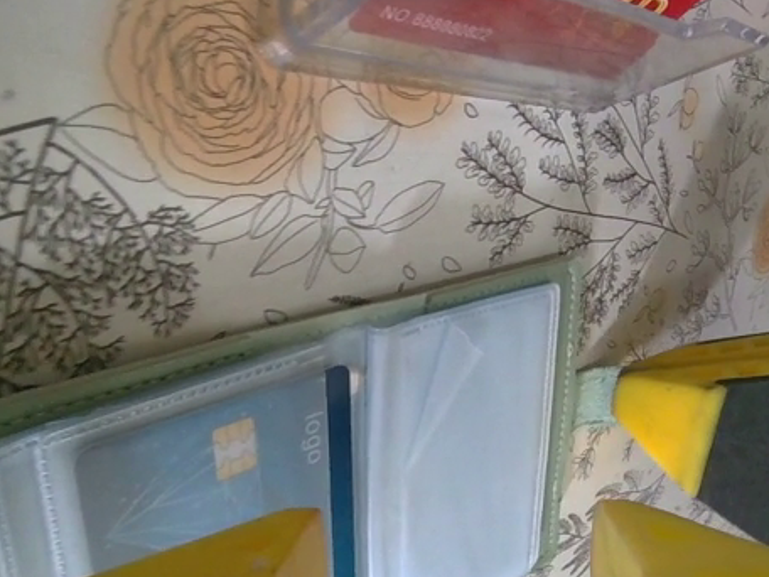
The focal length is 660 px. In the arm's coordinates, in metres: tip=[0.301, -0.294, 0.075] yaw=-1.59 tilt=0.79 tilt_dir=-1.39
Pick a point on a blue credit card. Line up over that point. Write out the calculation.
Blue credit card: pixel (162, 485)
Going straight down, the gripper lands at: (279, 420)
Gap right in the picture ≈ -0.023 m
Gap up in the picture ≈ -0.003 m
Picture right, in the arm's axes = (cos(yaw), sin(yaw)) = (cos(-1.59), sin(-1.59)) = (-0.019, -1.000)
Picture up, in the arm's axes = (-sin(yaw), cos(yaw)) = (1.000, -0.019)
Move = gap right × picture right + gap up × picture up = -0.023 × (-0.019, -1.000) + (-0.003) × (1.000, -0.019) = (-0.003, 0.023) m
Goal = tip + move = (0.301, -0.294) + (-0.003, 0.023) = (0.298, -0.271) m
Distance to move = √((-0.003)² + 0.023²) = 0.023 m
Lined up already (within 0.02 m)? 0.023 ≥ 0.02, so no
